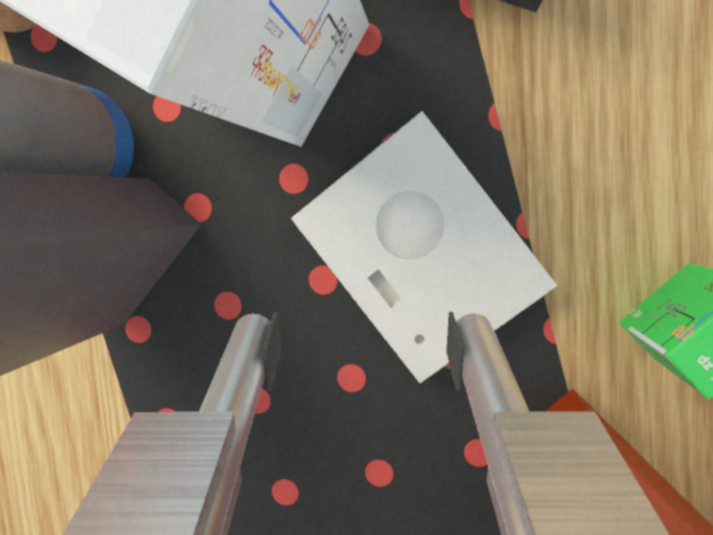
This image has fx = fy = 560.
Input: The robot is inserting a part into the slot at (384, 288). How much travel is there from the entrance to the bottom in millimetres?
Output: 7 millimeters.
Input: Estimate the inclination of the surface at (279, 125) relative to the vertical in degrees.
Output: 0°.
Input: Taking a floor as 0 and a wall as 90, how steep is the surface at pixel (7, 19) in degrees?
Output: 88°.
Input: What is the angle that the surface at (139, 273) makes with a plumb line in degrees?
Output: 0°.
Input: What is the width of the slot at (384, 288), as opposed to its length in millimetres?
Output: 6 millimeters.
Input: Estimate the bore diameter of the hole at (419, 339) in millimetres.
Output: 4 millimeters.
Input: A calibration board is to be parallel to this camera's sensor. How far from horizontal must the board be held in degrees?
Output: 11°.
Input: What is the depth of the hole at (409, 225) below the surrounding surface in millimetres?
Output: 4 millimeters.
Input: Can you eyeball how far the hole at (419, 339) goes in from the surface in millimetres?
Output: 4 millimeters.
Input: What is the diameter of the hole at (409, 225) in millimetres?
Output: 29 millimeters.
